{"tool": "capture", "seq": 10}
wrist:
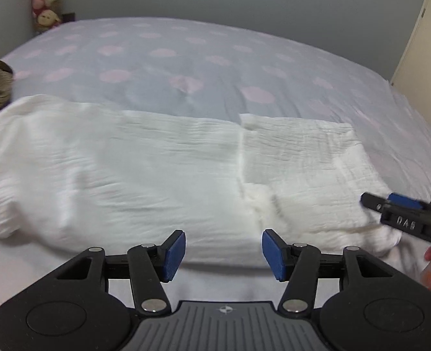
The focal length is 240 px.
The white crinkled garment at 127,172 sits 21.7 cm from the camera.
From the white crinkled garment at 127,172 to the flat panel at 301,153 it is 23.3 cm.
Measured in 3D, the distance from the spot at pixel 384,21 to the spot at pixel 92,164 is 224.2 cm.
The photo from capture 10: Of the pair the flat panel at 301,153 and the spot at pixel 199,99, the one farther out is the spot at pixel 199,99.
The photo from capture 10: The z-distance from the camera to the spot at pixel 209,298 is 18.5 cm.
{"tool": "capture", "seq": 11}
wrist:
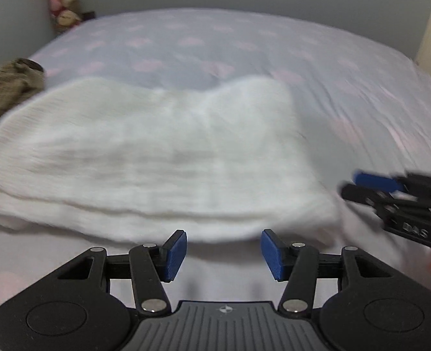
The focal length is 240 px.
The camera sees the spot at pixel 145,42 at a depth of 54.1 cm.
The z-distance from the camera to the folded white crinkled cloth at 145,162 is 21.8 cm.
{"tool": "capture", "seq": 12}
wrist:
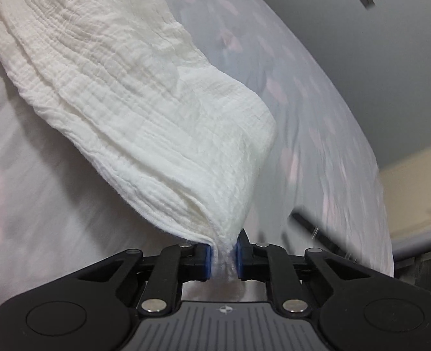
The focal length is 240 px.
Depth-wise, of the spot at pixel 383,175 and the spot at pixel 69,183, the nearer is the spot at pixel 69,183.
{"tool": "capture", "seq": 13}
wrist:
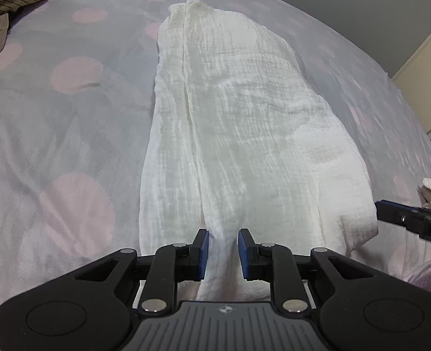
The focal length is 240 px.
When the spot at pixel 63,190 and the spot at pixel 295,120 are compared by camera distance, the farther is the spot at pixel 295,120.
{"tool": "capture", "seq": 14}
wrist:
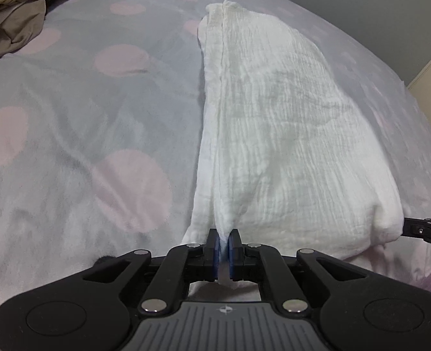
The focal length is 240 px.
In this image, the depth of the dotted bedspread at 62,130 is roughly 17.9 cm.
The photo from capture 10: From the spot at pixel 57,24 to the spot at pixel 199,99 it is 177.3 cm.
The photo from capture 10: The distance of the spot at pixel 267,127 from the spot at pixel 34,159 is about 29.0 cm.
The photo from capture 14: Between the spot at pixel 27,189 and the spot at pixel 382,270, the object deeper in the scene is the spot at pixel 382,270.
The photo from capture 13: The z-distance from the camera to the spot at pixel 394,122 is 55.3 cm.
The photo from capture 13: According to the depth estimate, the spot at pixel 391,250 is 26.1 cm from the camera.
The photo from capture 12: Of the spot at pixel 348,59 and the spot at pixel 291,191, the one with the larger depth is the spot at pixel 348,59.
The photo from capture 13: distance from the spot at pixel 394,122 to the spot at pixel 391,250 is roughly 48.3 cm
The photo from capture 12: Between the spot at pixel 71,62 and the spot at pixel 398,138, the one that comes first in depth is the spot at pixel 71,62.
